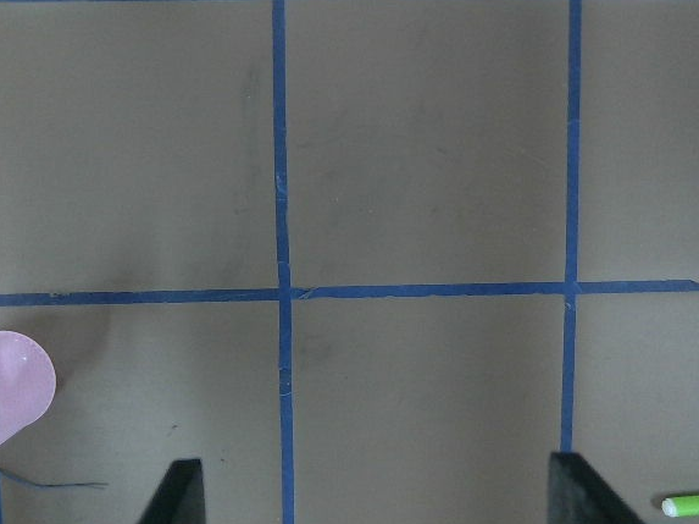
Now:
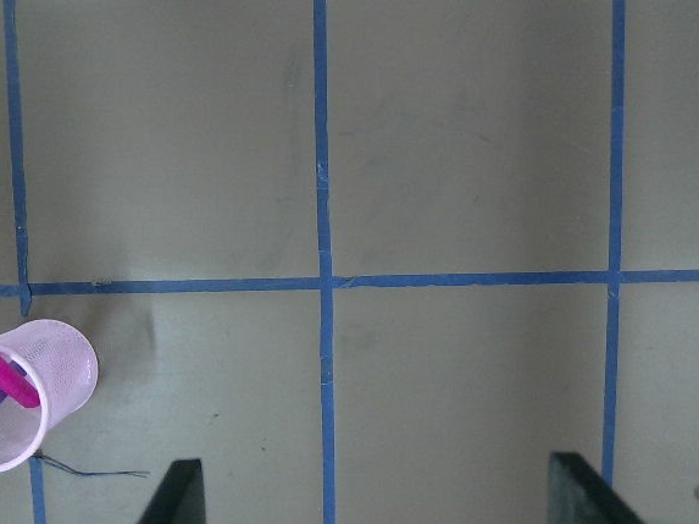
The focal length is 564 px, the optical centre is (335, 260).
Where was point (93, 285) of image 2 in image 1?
[51, 296]
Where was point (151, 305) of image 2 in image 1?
[110, 317]
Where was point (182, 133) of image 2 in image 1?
[140, 144]
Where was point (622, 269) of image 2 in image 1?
[579, 280]
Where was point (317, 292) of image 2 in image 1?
[276, 303]
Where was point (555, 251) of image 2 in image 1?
[513, 262]
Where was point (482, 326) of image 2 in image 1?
[441, 337]
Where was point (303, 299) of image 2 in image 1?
[261, 310]
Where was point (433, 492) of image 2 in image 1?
[393, 503]
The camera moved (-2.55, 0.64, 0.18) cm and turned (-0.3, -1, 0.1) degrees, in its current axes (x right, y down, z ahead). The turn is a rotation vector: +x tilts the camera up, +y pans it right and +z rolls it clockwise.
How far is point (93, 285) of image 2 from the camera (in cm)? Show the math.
Same point in image 1: (51, 296)
Lens distortion: small
With the camera's turn undone = (51, 296) rotated by (0.3, 1, -0.1) degrees = (63, 293)
Disparity in x = 63 - 93 = -30 px
Pixels from centre = 63 - 335 = -272 px
Depth = (focal length * move right - pixels from centre * move ahead) / disparity = (564 * (-2.55) - (-272) * 0.18) / (-30) = (-1438.2 - (-48.96)) / (-30) = -1389.24 / (-30) = 46.3 cm
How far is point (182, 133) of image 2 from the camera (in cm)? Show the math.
Same point in image 1: (140, 144)
Lens distortion: small
With the camera's turn undone = (140, 144) rotated by (0.3, 1, -0.1) degrees = (151, 142)
Disparity in x = 151 - 182 = -31 px
Pixels from centre = 151 - 335 = -184 px
Depth = (focal length * move right - pixels from centre * move ahead) / disparity = (564 * (-2.55) - (-184) * 0.18) / (-31) = (-1438.2 - (-33.12)) / (-31) = -1405.08 / (-31) = 45.3 cm
